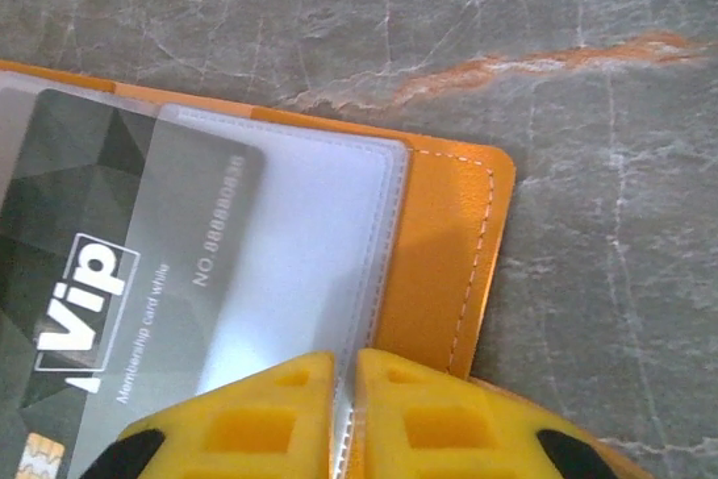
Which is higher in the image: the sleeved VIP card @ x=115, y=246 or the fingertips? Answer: The sleeved VIP card @ x=115, y=246.
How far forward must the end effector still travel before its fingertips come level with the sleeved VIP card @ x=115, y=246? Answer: 21 millimetres.
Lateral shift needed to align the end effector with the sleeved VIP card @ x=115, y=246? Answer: 49 millimetres left.
